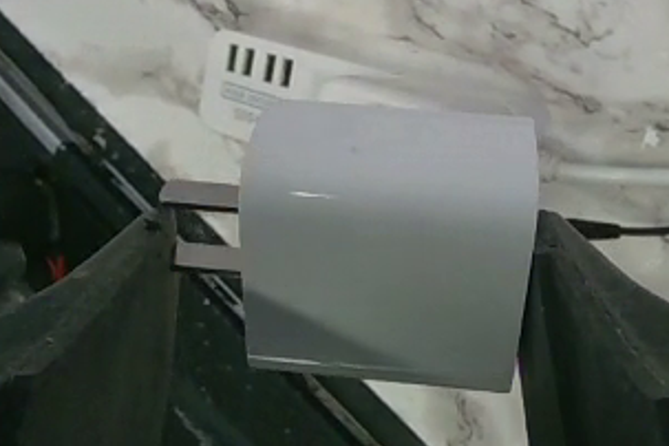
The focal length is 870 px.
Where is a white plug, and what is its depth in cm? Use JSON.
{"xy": [387, 219], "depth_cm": 12.1}
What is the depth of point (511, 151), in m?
0.124
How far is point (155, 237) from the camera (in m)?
0.127
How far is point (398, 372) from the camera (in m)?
0.135
